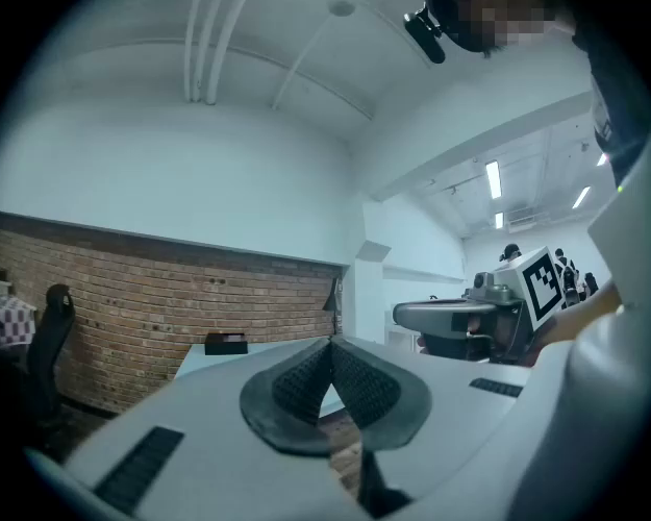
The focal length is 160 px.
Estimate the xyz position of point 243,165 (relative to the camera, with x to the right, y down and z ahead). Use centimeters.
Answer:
(-65.8, -76.1, 106.7)

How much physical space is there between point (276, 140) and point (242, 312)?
1556 mm

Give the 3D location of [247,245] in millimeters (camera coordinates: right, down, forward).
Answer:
(-531, -103, 1010)

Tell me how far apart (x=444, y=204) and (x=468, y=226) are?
1.91m

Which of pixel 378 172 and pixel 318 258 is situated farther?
pixel 378 172

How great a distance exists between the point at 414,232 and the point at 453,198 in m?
1.55

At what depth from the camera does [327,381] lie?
9.7 cm

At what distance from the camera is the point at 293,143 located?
1368 millimetres

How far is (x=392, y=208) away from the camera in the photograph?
6.918 feet

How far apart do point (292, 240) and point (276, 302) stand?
50.4 centimetres

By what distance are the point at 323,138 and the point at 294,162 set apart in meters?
0.67

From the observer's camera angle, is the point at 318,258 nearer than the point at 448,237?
Yes

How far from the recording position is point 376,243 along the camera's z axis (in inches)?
56.18

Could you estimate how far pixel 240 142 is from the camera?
3.516 feet

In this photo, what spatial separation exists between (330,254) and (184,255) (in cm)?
112.6

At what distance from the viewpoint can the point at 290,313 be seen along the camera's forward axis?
4.036 feet

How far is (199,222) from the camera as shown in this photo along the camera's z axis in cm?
85.4

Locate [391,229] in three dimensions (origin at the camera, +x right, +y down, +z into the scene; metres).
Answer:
(0.869, -0.408, 1.980)

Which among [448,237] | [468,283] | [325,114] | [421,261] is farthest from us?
[468,283]

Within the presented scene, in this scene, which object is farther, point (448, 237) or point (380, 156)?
point (448, 237)

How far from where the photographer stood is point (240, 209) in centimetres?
101.7

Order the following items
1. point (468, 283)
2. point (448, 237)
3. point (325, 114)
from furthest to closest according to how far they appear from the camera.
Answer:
point (468, 283), point (448, 237), point (325, 114)

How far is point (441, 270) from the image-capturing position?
2764mm
